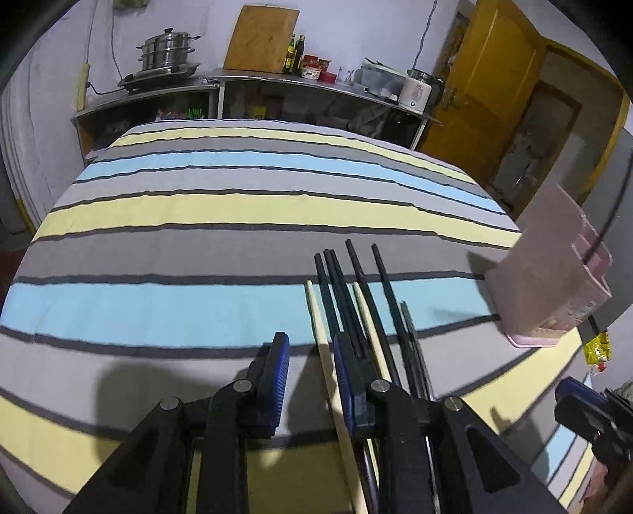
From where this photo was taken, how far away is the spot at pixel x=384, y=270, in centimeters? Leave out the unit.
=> 19.0
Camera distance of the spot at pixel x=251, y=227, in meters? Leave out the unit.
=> 0.188
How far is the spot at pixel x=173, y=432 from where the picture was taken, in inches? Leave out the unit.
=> 2.1
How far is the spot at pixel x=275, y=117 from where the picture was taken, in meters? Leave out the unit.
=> 1.156
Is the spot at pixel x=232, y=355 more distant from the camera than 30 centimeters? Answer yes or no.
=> no
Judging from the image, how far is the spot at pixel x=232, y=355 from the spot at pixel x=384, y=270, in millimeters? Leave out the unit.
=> 131
